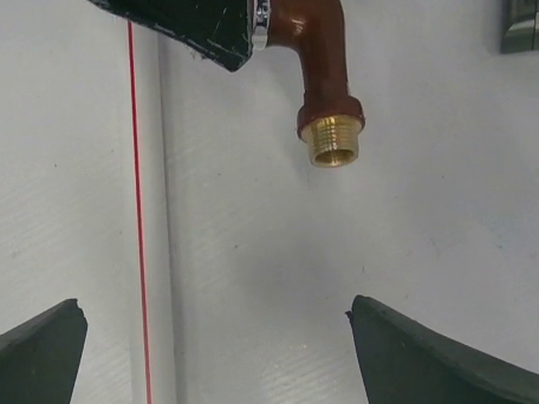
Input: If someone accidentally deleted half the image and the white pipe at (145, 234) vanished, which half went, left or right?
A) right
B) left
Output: B) left
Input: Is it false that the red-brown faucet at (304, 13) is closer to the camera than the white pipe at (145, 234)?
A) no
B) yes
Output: A) no
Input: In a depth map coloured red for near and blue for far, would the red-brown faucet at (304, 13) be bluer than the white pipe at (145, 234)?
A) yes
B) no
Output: B) no
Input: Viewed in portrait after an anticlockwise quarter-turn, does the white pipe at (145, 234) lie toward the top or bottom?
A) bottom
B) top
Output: A) bottom
